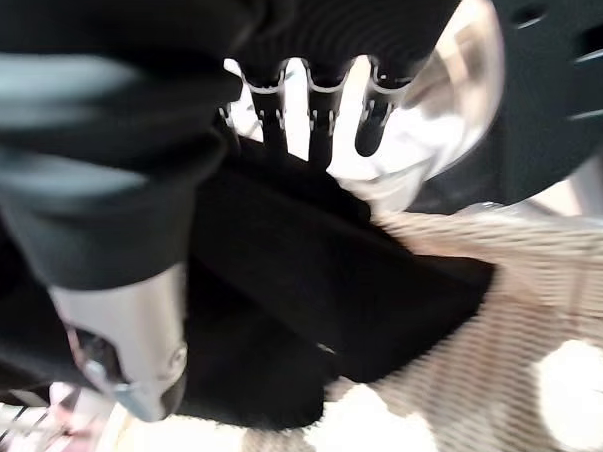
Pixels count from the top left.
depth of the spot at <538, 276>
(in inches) Approx. 7.8 in.
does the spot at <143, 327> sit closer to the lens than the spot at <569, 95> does Yes.
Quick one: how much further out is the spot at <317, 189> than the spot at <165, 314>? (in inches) Approx. 3.5 in.
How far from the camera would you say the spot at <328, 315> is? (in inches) Approx. 7.1 in.
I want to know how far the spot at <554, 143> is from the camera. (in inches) Approx. 10.5 in.
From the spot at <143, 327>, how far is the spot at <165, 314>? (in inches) Approx. 0.2 in.
